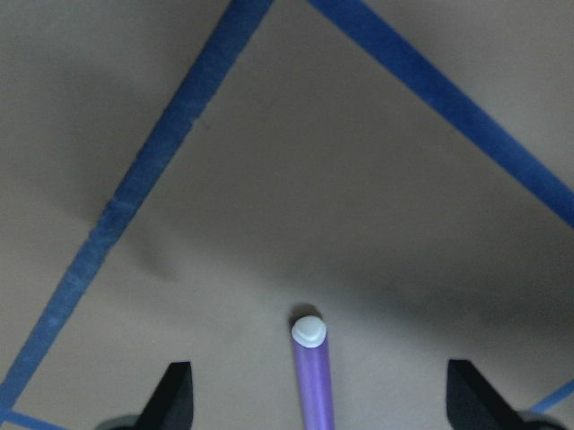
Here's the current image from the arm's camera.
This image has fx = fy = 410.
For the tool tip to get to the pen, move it 0.002 meters left, 0.023 meters down and 0.032 meters forward.
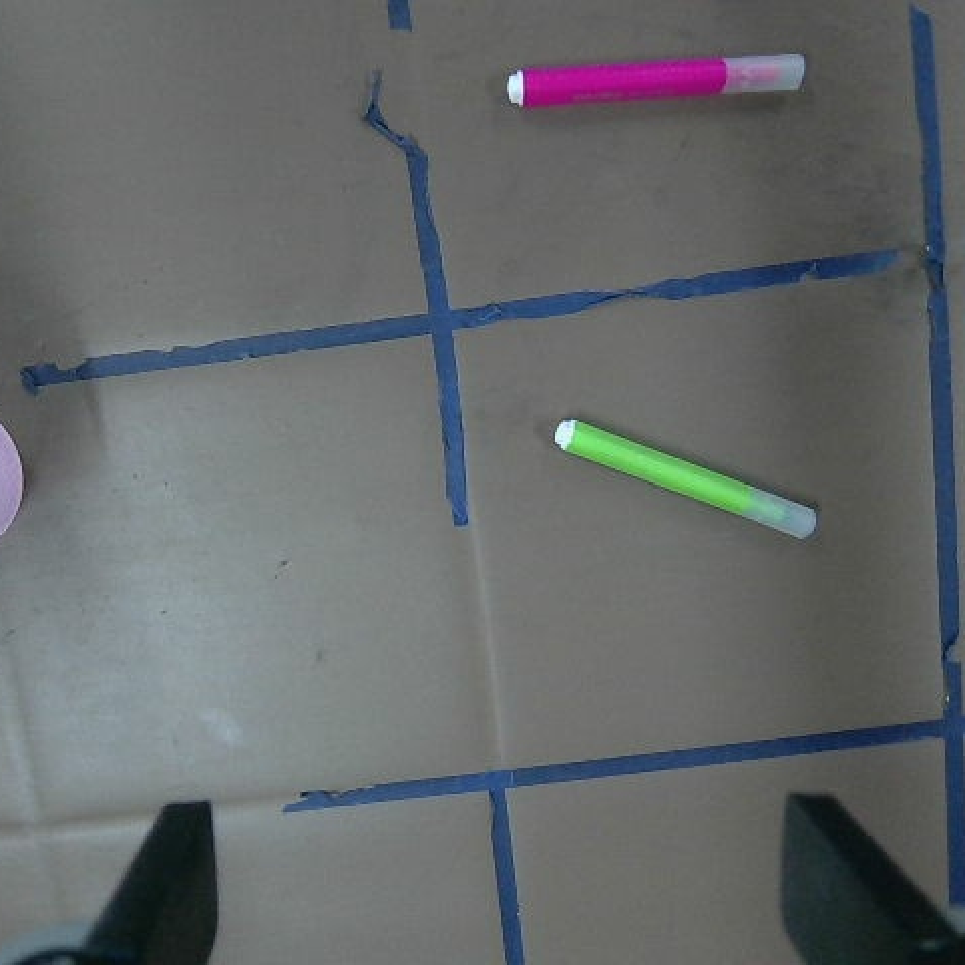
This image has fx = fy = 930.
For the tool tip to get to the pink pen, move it 0.094 meters right, 0.217 meters up and 0.284 meters forward.
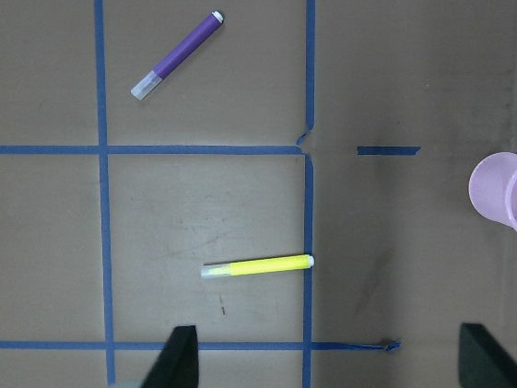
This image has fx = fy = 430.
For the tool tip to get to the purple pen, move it 0.148 meters left, 0.157 meters up and 0.337 meters forward.
